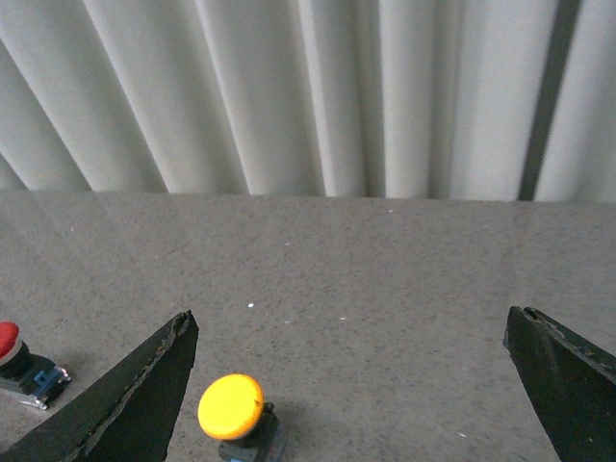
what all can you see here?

two button-like things, a grey surface, a pale ridged backdrop, black gripper fingers

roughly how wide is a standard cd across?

a standard cd is about 12 centimetres across.

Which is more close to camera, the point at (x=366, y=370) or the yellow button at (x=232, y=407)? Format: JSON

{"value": "yellow button at (x=232, y=407)"}

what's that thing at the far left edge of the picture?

it looks like a push button with a rounded red top and a dark body, lying on its side.

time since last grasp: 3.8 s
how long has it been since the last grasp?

it's been 3.8 seconds since the last grasp.

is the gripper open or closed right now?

it looks open

